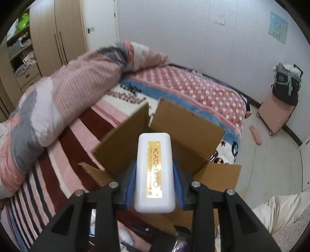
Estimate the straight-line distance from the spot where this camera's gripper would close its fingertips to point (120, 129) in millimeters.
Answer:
80

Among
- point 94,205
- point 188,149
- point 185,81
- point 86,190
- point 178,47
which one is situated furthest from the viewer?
point 178,47

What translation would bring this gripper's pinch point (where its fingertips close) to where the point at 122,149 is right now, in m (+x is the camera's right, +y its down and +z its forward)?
(-0.058, -0.002, 0.080)

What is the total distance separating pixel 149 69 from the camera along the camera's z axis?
0.718 meters

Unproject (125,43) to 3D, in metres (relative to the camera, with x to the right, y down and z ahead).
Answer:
(-0.163, -0.502, 0.527)

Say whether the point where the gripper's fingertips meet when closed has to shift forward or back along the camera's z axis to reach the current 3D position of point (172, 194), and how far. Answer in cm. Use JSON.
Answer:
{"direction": "back", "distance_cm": 3.8}

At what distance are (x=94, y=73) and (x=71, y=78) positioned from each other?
115mm

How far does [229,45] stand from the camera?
40.62 inches

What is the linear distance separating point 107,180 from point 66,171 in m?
0.264

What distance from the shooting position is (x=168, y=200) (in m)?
0.088

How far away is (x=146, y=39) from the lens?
175.9cm

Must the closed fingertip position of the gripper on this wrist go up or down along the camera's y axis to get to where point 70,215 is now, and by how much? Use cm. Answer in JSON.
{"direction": "down", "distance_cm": 2.0}

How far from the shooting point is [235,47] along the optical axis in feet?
3.285

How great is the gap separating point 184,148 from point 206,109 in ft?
0.963

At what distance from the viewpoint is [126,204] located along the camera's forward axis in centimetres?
6.7

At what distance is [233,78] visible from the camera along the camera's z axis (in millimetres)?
1331

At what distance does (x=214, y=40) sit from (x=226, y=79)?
617 millimetres

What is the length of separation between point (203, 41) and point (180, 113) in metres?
1.741

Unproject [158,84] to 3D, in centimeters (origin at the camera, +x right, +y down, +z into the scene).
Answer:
(1.9, -24.2, 58.6)

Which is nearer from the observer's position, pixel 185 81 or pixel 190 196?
pixel 190 196

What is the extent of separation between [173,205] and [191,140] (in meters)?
0.160

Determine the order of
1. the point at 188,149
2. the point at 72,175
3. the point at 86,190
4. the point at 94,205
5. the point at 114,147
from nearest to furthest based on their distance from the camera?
the point at 94,205 < the point at 114,147 < the point at 188,149 < the point at 86,190 < the point at 72,175

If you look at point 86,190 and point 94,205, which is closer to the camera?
point 94,205

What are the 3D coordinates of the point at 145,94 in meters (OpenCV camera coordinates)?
(-0.042, -0.169, 0.532)

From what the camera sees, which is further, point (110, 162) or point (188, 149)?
point (188, 149)

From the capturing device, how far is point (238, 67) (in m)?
1.160

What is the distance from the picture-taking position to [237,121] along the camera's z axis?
0.433 meters
